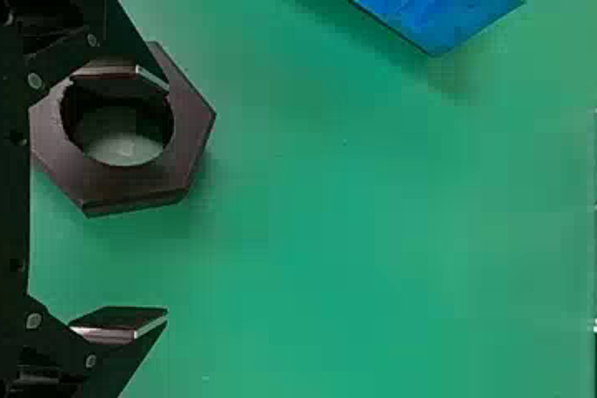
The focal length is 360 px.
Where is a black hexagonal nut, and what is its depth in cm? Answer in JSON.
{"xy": [110, 189], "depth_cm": 17.4}
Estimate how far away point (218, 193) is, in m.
0.250
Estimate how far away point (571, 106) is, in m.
0.514
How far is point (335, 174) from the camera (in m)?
0.299
